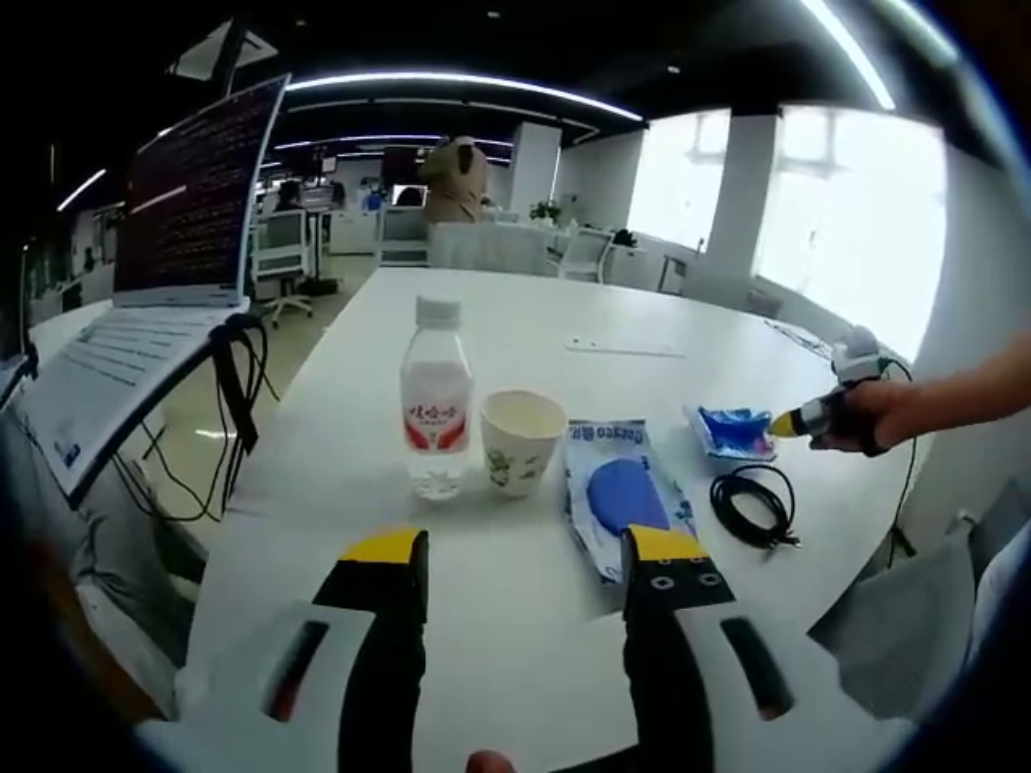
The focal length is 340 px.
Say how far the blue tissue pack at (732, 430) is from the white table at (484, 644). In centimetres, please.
It's about 35.9 centimetres.
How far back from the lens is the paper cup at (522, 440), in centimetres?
Its depth is about 25.9 centimetres.
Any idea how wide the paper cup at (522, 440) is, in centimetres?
Around 6.0 centimetres across.
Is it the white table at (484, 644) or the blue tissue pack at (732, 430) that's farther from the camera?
That's the blue tissue pack.
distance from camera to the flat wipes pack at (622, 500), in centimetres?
I'd estimate 30.2 centimetres.
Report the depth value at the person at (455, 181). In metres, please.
Somewhere near 1.984 metres.
